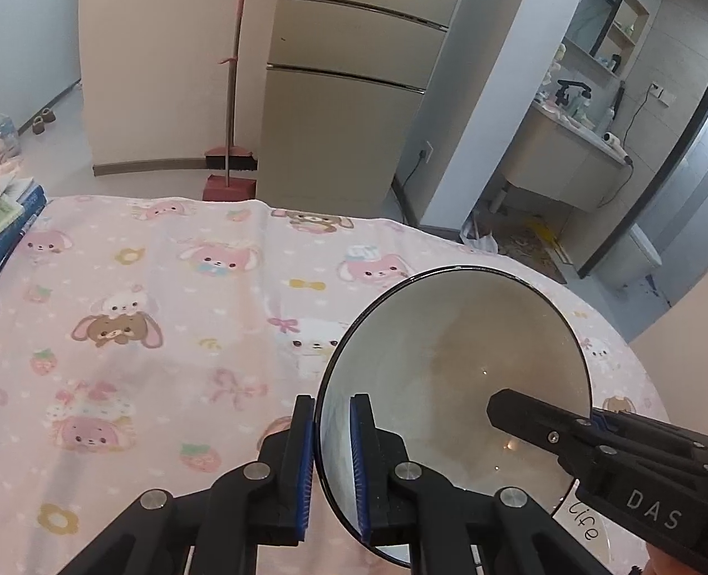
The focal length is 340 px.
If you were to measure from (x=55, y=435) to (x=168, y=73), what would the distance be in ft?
4.993

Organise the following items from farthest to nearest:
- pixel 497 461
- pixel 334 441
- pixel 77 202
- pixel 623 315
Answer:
pixel 623 315 → pixel 77 202 → pixel 497 461 → pixel 334 441

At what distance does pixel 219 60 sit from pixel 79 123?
5.512ft

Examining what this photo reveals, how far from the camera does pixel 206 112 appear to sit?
4.296 ft

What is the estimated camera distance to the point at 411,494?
68 mm

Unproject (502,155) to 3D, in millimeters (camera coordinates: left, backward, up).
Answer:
(-655, -1327, 587)

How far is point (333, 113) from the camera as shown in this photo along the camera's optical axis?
40.47 inches

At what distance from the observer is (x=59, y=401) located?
188 mm

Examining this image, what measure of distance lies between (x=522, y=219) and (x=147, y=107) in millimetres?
2312

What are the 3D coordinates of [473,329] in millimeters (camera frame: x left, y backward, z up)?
(-53, -145, -18)

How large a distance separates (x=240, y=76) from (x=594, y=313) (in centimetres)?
132.1

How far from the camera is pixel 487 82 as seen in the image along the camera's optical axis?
41.28 inches

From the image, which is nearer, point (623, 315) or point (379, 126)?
point (379, 126)

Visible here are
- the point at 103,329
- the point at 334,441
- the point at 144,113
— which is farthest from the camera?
the point at 144,113

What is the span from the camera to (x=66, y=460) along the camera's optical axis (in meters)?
0.163

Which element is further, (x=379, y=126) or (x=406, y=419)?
(x=379, y=126)

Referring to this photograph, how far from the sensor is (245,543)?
50 millimetres

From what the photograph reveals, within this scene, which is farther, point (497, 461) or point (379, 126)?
point (379, 126)

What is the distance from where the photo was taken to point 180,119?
1.305 m

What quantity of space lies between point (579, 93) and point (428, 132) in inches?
36.60

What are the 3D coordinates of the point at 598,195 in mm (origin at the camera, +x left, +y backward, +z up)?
(-1400, -1543, 554)

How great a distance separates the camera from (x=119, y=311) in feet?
0.843

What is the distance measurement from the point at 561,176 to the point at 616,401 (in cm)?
145.8
